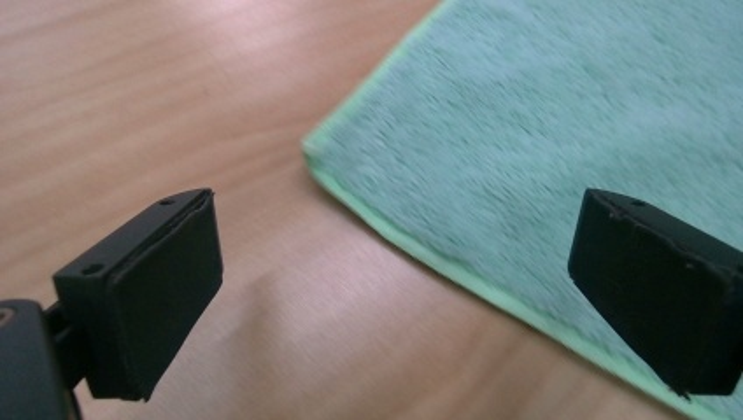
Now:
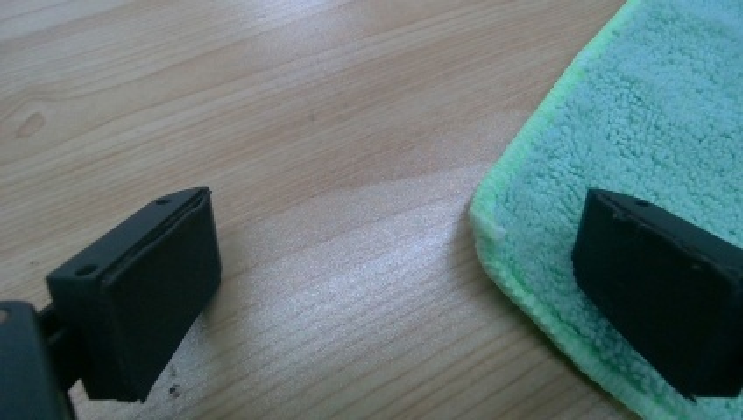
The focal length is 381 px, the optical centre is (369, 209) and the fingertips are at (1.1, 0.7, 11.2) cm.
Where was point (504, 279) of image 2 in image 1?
[328, 184]
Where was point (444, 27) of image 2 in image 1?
[311, 23]
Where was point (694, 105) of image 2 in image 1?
[482, 66]
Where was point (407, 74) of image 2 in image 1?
[290, 56]
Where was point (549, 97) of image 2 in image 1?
[380, 66]
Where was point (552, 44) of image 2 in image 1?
[389, 31]
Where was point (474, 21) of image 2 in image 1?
[333, 18]
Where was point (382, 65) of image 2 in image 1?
[278, 48]
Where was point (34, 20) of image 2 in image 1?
out of view
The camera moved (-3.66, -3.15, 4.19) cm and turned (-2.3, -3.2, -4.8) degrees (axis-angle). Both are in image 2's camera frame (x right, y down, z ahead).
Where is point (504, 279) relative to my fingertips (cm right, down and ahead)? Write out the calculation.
Same point in image 1: (328, 184)
Lens distortion: small
Without the rotation = (328, 184) rotated by (2.3, 3.2, 4.8) degrees = (352, 166)
Parallax in x = 352 - 504 = -152 px
Pixels from centre = 352 - 369 = -17 px
Depth = (focal length * move right - pixels from centre * move ahead) / parallax = (381 * (-3.66) - (-17) * 4.19) / (-152) = (-1394.46 - (-71.23)) / (-152) = -1323.23 / (-152) = 8.7 cm
Right of the camera = (x - centre x) * depth / focal length = (504 - 369) * 8.7 / 381 = 3.1 cm
Down from the camera = (y - centre y) * depth / focal length = (279 - 209) * 8.7 / 381 = 1.6 cm
From the fingertips = (right, down, depth) - fingertips = (3.1, 1.6, 8.7) - (1.1, 0.7, 11.2) = (2.0, 0.9, -2.5) cm
Between the fingers? maybe
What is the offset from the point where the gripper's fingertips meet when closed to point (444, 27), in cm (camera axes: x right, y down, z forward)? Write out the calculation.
Same point in image 1: (311, 23)
Lens distortion: small
Without the rotation = (311, 23) rotated by (2.3, 3.2, 4.8) degrees = (348, 1)
Parallax in x = 348 - 444 = -96 px
Pixels from centre = 348 - 369 = -21 px
Depth = (focal length * move right - pixels from centre * move ahead) / parallax = (381 * (-3.66) - (-21) * 4.19) / (-96) = (-1394.46 - (-87.99)) / (-96) = -1306.47 / (-96) = 13.6 cm
Right of the camera = (x - centre x) * depth / focal length = (444 - 369) * 13.6 / 381 = 2.7 cm
Down from the camera = (y - centre y) * depth / focal length = (27 - 209) * 13.6 / 381 = -6.5 cm
From the fingertips = (right, down, depth) - fingertips = (2.7, -6.5, 13.6) - (1.1, 0.7, 11.2) = (1.6, -7.2, 2.4) cm
Between the fingers? no
